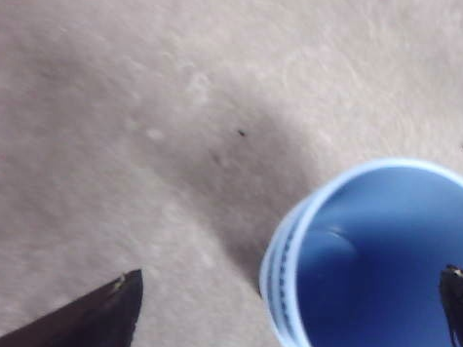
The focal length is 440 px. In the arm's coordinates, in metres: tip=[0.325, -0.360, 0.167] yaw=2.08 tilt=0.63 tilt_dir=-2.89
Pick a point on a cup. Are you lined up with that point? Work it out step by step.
Cup: at (355, 260)
Spot straight below the gripper: (290, 283)
Offset right in the image ≈ 0.065 m
Offset up in the image ≈ 0.020 m
Image right, in the arm's axes = (cos(yaw), sin(yaw)) = (cos(2.08), sin(2.08)) = (-0.487, 0.873)
Image up, in the arm's axes = (-sin(yaw), cos(yaw)) = (-0.873, -0.487)
Move = offset right × image right + offset up × image up = 0.065 × (-0.487, 0.873) + 0.020 × (-0.873, -0.487) = (-0.049, 0.047) m
Target = tip + move = (0.325, -0.360) + (-0.049, 0.047) = (0.276, -0.313) m
Length of the move = √((-0.049)² + 0.047²) = 0.068 m
Lined up (within 0.02 m)? 0.068 ≥ 0.02, so no
